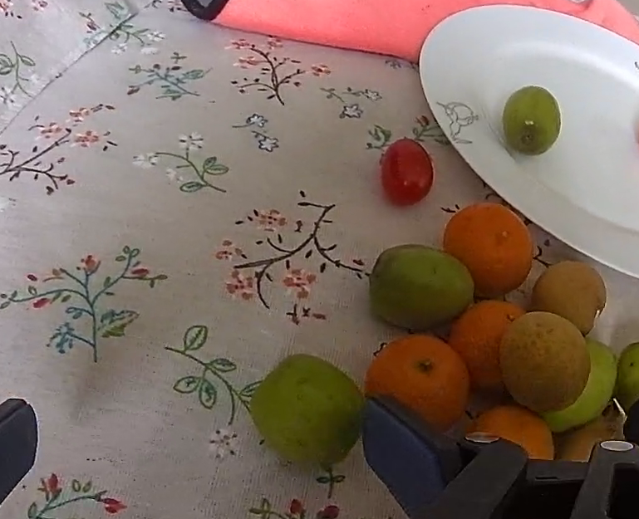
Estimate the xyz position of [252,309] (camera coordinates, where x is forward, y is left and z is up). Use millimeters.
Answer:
(208, 23, -17)

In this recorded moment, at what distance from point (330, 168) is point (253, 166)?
1.26 inches

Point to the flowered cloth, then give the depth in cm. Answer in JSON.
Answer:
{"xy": [54, 216], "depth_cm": 22.2}

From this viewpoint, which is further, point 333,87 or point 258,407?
point 333,87

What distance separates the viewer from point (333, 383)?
0.17 metres

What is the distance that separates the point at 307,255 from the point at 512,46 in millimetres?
190

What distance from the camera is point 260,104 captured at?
0.27m

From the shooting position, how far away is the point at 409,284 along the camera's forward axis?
197mm

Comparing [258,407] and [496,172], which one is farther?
[496,172]

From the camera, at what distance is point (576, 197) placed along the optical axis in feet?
0.84

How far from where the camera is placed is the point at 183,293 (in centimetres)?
20.7

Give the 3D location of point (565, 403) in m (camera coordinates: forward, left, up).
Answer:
(0.167, -0.072, -0.041)

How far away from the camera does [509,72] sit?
309 millimetres

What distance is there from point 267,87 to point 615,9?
0.814 feet

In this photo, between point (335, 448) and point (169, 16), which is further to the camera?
point (169, 16)

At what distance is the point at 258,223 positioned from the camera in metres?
0.23

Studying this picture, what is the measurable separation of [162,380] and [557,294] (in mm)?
136

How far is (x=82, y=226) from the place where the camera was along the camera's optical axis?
22.0cm
